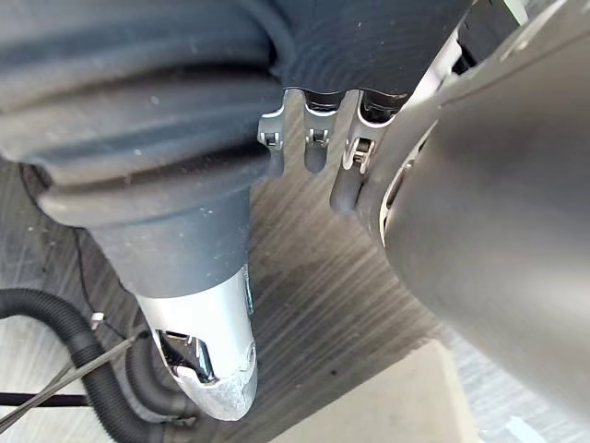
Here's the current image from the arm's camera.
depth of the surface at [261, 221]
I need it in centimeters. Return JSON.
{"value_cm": 68.6}
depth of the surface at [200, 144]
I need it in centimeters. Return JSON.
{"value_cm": 4.9}
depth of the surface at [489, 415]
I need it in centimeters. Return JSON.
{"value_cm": 67.9}
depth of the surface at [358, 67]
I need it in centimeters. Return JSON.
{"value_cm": 7.7}
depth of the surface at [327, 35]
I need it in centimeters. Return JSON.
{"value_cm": 6.2}
